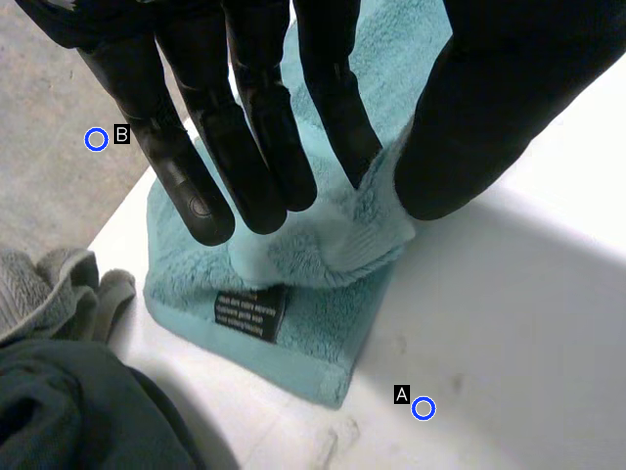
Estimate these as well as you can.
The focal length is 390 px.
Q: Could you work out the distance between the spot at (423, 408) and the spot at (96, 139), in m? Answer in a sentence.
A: Between the spot at (423, 408) and the spot at (96, 139), the distance is 0.598 metres.
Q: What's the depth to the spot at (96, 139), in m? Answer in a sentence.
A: In camera coordinates, the spot at (96, 139) has a depth of 0.560 metres.
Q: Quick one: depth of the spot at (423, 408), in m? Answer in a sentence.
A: The spot at (423, 408) is at a depth of 0.122 metres.
